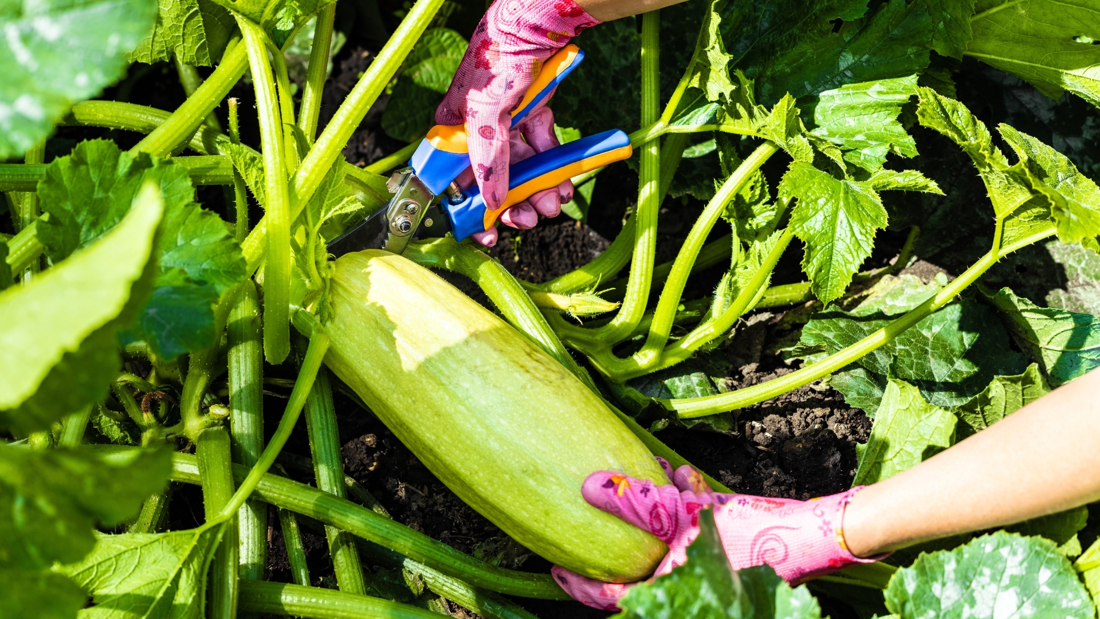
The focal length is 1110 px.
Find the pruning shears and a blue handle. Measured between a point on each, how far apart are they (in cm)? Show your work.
Pruning shears: pixel (455, 159), depth ~ 74.2 cm
Blue handle: pixel (530, 175), depth ~ 76.1 cm
Offset across the image ~ 5.0 cm
Depth offset = 76.1 - 74.2 = 1.9 cm
Distance = sqrt(offset across the image**2 + depth offset**2) = sqrt(5.0**2 + 1.9**2) = 5.3 cm
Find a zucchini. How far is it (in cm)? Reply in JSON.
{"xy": [487, 412], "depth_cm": 70.1}
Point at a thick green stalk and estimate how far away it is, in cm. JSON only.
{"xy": [380, 532], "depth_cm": 71.0}
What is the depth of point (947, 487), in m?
0.62
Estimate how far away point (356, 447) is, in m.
0.82
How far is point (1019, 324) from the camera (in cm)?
82.3
